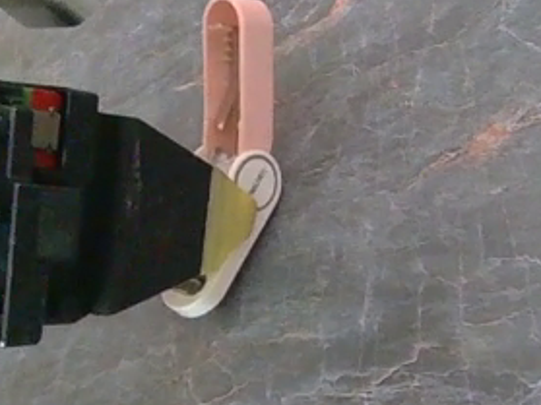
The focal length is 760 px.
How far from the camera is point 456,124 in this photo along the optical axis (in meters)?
0.256

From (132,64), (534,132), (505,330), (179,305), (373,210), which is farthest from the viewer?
(132,64)

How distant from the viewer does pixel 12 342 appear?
19.8cm

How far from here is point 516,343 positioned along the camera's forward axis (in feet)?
0.668

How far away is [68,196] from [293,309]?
9.5cm

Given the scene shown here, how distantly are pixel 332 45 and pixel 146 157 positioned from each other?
0.392ft

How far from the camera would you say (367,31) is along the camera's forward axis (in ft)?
1.015

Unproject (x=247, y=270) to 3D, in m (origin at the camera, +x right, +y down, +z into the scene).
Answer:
(-0.008, 0.026, 0.294)

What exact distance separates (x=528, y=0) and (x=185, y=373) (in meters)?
0.184

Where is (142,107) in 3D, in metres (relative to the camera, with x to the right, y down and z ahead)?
(-0.063, -0.047, 0.403)

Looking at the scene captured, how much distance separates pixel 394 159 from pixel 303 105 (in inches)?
2.41

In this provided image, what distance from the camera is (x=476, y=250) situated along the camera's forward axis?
227 millimetres

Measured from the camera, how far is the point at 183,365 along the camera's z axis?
0.295m

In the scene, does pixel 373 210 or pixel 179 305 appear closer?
pixel 373 210

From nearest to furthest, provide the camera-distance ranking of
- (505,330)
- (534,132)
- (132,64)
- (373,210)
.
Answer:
(505,330), (534,132), (373,210), (132,64)

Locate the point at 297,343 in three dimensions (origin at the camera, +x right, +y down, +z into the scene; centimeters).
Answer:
(1.0, 4.9, 26.0)

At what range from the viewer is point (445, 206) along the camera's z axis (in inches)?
9.58

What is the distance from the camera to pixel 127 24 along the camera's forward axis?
456 millimetres

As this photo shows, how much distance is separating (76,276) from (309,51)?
0.149 meters

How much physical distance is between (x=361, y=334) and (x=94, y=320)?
151 millimetres

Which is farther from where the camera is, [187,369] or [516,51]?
[187,369]

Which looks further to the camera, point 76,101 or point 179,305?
point 179,305

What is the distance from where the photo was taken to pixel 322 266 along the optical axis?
0.881ft
